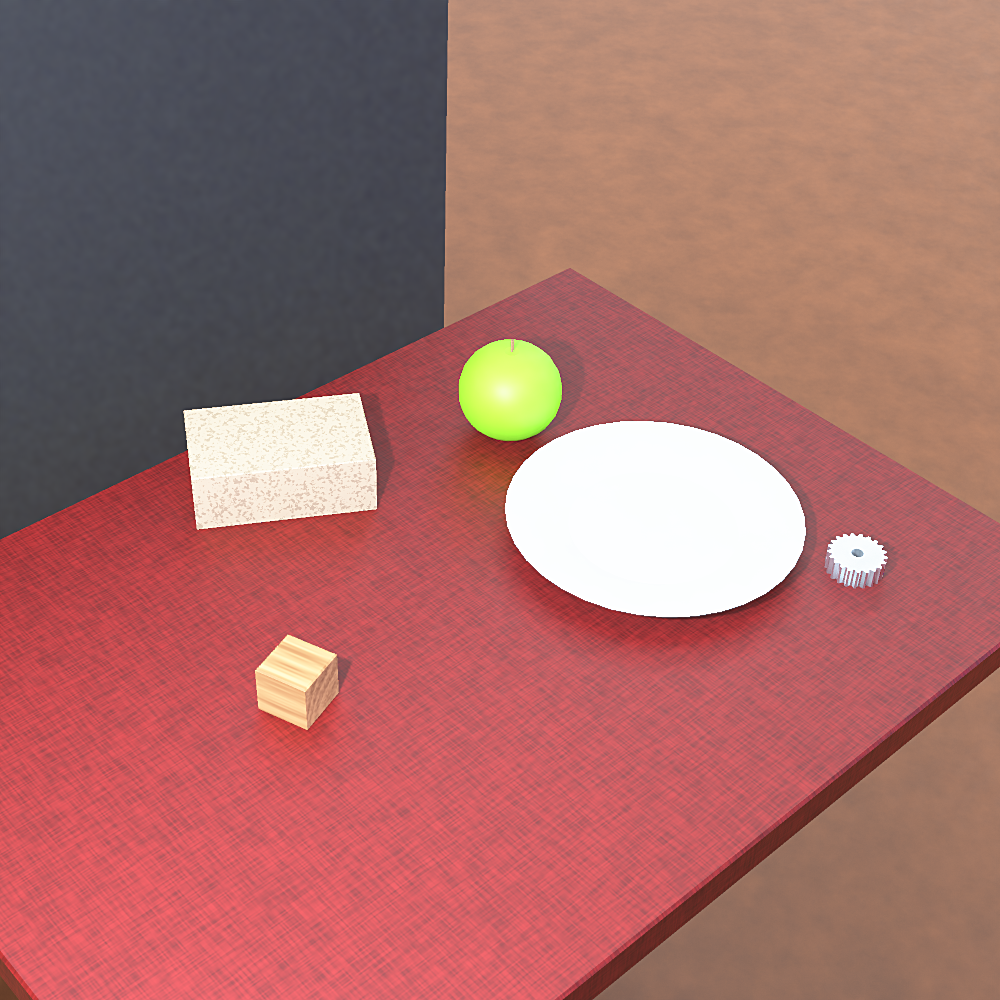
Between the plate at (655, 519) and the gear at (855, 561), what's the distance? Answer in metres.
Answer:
0.145 meters.
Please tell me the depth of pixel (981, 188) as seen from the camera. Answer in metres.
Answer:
2.935 meters.
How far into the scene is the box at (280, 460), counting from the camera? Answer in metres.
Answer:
1.157 meters.
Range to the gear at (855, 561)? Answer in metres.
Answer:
1.143 meters.
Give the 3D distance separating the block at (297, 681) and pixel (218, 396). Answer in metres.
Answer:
0.540 meters.
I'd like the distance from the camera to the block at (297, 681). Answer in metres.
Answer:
1.009 meters.
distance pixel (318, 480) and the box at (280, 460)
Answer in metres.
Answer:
0.030 meters.
